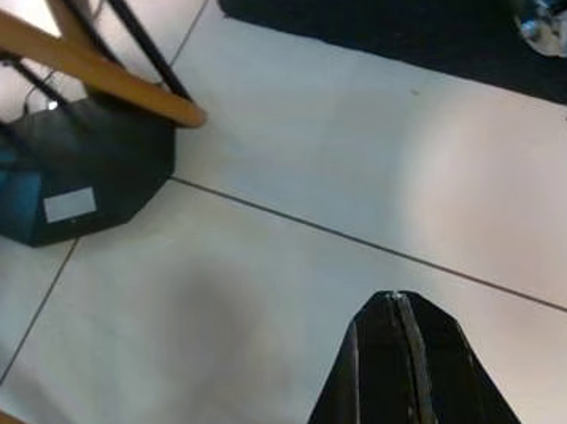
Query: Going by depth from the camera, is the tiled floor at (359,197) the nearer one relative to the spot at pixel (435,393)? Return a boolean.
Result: False
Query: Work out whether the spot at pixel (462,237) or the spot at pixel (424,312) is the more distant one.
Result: The spot at pixel (462,237)
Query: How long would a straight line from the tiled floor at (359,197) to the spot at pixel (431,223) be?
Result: 7.7 cm
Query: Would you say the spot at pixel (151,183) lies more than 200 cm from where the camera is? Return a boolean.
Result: False
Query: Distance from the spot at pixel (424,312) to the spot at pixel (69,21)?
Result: 62.6 cm
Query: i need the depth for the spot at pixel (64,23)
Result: 65.0 cm
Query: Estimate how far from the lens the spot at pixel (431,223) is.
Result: 62.2 cm
